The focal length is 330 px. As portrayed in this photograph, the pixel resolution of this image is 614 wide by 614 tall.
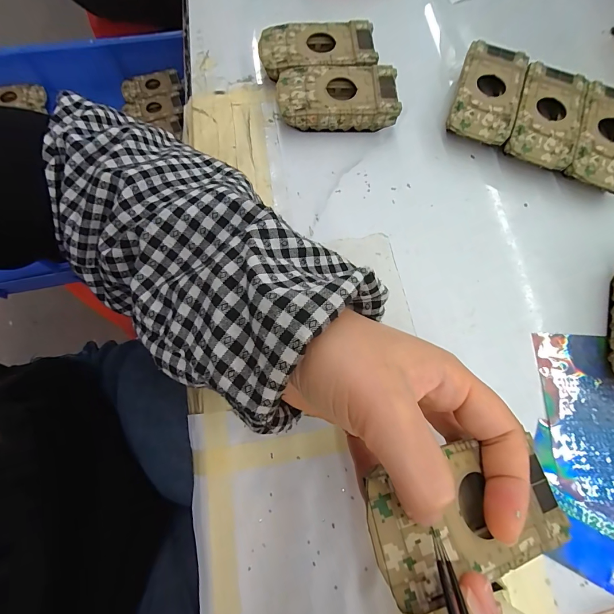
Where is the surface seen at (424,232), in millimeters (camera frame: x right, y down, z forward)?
(92, -58, 254)

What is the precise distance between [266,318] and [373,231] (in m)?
0.157

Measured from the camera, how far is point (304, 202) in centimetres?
25.7

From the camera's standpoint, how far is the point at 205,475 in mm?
200

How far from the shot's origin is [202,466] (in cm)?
20.3

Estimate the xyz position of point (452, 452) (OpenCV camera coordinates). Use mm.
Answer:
(66, 66, 147)

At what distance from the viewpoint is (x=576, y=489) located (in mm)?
204

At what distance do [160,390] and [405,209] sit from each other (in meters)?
0.282

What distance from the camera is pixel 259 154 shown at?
10.55 inches

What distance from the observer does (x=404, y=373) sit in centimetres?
13.3

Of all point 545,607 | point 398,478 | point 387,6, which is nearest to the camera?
point 398,478

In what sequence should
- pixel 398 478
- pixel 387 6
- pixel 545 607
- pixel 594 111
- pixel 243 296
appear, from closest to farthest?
1. pixel 398 478
2. pixel 243 296
3. pixel 545 607
4. pixel 594 111
5. pixel 387 6

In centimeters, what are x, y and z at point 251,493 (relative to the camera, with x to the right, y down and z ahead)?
(-3.4, 11.3, 19.7)

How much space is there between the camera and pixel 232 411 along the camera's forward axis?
20.8 cm

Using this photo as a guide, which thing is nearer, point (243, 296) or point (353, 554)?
point (243, 296)

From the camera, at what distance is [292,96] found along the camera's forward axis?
0.261m

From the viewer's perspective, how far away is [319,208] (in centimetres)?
25.7

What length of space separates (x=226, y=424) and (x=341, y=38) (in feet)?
1.061

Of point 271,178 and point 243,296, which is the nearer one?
point 243,296

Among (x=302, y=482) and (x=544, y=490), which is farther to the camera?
(x=302, y=482)

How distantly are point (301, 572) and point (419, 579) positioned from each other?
95 mm

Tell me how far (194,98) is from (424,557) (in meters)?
0.347

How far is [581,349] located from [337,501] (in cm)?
20.1
